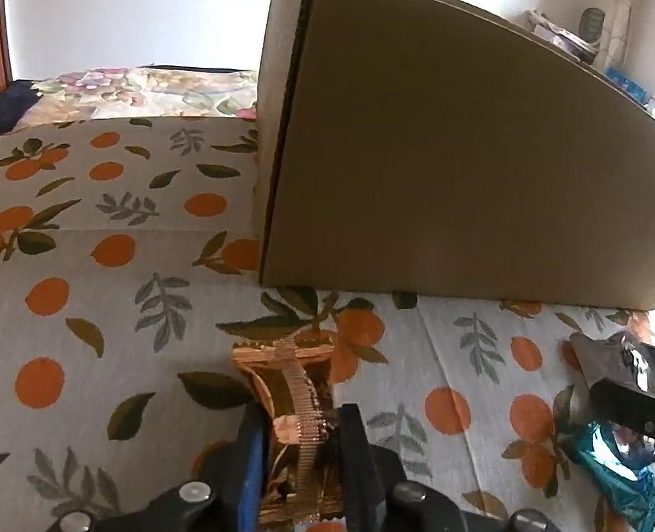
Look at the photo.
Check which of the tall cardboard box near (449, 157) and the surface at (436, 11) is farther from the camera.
The tall cardboard box near (449, 157)

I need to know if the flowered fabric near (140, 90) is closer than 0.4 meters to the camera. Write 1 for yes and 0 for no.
0

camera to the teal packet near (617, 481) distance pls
Around 0.121 meters

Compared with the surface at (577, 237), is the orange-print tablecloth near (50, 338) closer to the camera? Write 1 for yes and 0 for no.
1

